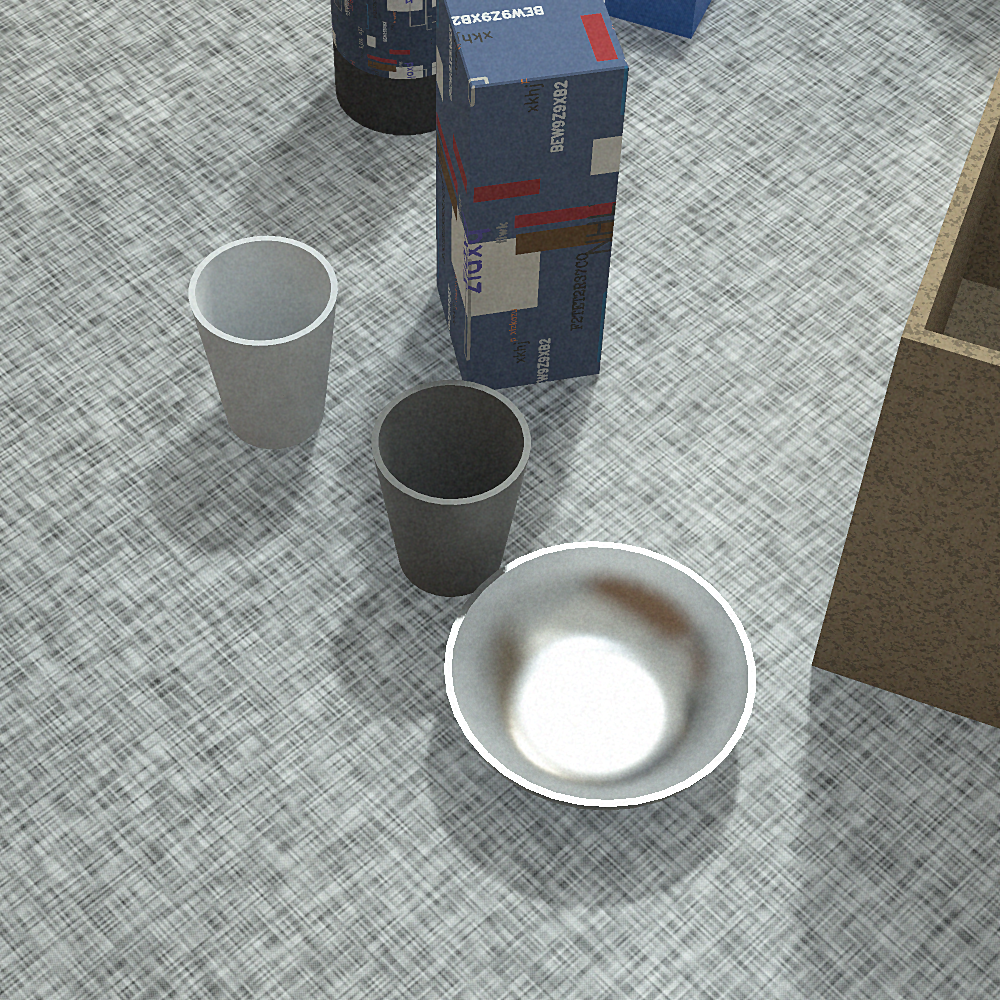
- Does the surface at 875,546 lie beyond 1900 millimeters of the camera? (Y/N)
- N
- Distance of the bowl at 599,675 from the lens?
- about 893 millimeters
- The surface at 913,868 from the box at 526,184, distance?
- about 334 millimeters
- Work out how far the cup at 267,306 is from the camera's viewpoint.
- about 962 millimeters
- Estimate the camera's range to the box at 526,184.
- about 887 millimeters
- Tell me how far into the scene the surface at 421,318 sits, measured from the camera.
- about 1022 millimeters
